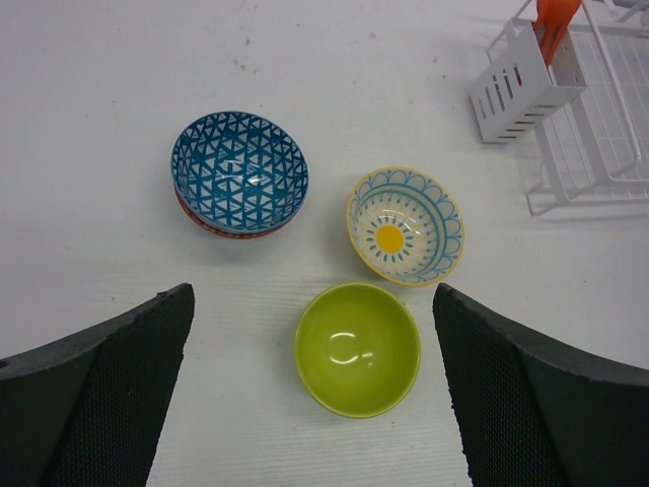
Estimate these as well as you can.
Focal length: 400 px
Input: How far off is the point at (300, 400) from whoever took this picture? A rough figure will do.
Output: 14 in
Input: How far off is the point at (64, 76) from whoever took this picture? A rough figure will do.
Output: 16 in
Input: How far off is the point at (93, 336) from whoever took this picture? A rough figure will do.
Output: 4 in
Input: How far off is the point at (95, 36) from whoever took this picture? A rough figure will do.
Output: 16 in
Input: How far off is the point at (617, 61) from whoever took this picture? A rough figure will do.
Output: 24 in
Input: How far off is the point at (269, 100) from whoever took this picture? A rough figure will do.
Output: 18 in
